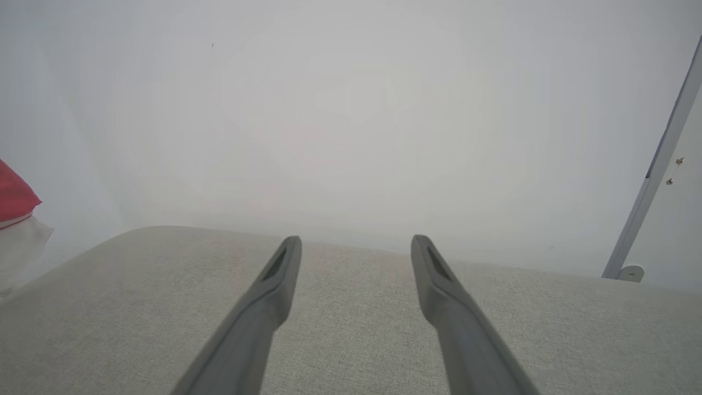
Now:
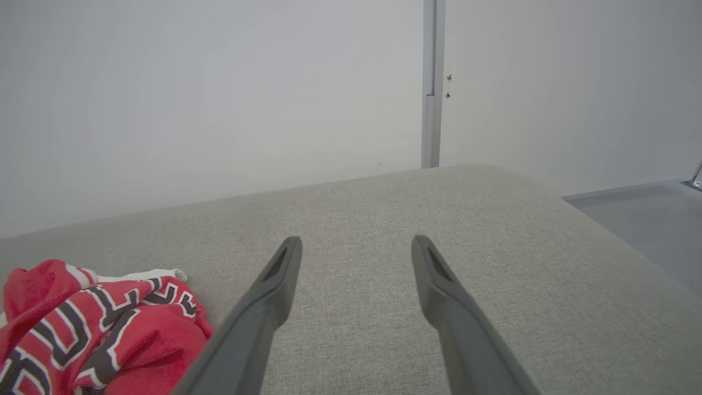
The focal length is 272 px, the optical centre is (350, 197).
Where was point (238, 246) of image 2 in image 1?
[407, 357]
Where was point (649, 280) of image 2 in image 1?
out of view
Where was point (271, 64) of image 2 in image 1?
[454, 116]
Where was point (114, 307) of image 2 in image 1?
out of view
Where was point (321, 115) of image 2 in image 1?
[495, 179]
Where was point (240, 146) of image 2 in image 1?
[392, 192]
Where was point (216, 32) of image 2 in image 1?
[406, 76]
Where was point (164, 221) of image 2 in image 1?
[317, 273]
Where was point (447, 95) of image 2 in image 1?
[669, 182]
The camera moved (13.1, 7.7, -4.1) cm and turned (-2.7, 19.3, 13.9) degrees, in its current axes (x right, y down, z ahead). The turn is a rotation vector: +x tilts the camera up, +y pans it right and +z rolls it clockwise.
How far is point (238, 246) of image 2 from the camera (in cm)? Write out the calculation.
Same point in image 1: (407, 357)
Lens distortion: small
Corrected for the turn = (407, 357) rotated by (2.7, -19.3, -13.9) degrees = (348, 329)
Shift in x = 348 - 238 = 110 px
Pixels from centre = 348 - 350 = -2 px
Depth = (focal length * move right - pixels from centre * move ahead) / shift = (272 * 13.1 - (-2) * (-4.1)) / 110 = (3563.2 - 8.2) / 110 = 3555 / 110 = 32.3 cm
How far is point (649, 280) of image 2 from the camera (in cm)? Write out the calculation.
Same point in image 1: out of view, so can't triangulate
Estimated depth: about 22.7 cm
